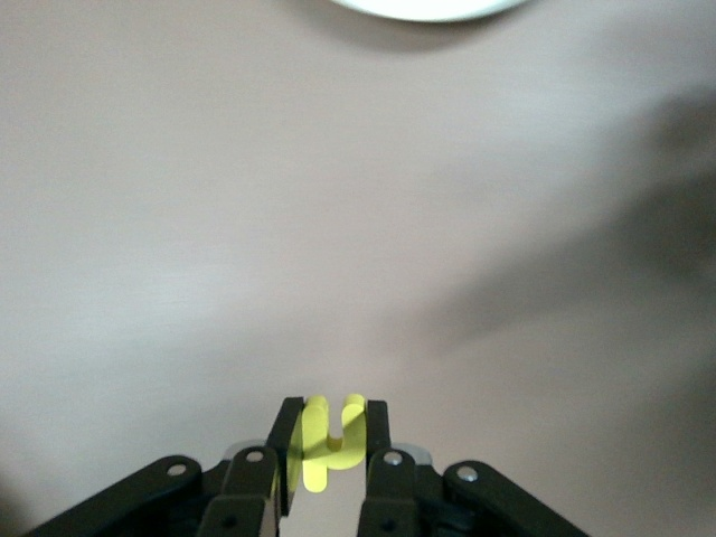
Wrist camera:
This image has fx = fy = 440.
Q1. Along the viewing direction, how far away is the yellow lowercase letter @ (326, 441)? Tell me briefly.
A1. Maybe 5.9 in.

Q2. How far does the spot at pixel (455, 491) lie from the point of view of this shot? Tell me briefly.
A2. I'd estimate 4.1 in.

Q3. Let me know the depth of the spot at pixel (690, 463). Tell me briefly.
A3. Close to 10.5 in.

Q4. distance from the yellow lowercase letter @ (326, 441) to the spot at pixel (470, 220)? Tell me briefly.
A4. I'd say 6.2 in.

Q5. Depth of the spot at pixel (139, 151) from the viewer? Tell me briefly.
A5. 10.2 in, roughly.

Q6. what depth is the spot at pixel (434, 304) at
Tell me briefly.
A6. About 10.3 in from the camera.

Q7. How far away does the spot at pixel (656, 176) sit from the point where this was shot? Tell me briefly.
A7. About 9.8 in from the camera.

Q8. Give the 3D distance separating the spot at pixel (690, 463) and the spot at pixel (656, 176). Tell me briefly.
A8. Best guess: 7.0 in.

